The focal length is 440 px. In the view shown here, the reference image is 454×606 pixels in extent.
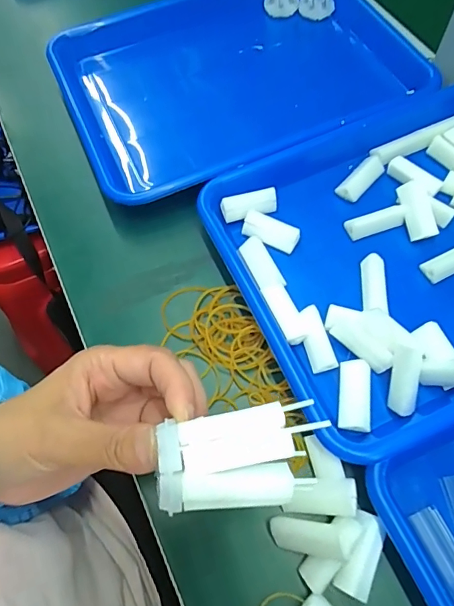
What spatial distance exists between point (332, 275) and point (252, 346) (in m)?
0.089

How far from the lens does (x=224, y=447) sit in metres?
0.182

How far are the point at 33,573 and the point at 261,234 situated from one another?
10.67 inches

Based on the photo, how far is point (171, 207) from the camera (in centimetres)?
38.4

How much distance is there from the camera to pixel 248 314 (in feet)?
1.098

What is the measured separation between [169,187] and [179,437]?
0.786ft

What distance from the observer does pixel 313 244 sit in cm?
36.4

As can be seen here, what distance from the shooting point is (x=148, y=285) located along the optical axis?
35.6 cm

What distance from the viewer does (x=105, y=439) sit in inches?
7.81

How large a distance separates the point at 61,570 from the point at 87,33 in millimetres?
491

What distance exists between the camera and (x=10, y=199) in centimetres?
73.7

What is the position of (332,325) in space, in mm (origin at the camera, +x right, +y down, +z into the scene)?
(75, 16, 316)

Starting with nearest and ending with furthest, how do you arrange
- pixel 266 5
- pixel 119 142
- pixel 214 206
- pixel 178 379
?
1. pixel 178 379
2. pixel 214 206
3. pixel 119 142
4. pixel 266 5

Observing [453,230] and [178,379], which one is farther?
[453,230]

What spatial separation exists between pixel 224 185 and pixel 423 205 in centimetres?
16.2

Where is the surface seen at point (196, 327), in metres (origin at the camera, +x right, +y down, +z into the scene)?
(-0.023, 0.019, 0.336)

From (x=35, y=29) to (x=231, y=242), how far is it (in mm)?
473

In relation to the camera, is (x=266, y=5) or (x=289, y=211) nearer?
(x=289, y=211)

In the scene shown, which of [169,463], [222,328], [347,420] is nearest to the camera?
[169,463]

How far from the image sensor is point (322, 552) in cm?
25.0

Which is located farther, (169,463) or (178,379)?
(178,379)

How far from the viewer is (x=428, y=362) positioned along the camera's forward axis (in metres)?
0.297

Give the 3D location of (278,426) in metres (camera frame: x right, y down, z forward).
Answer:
(0.022, 0.052, 0.186)
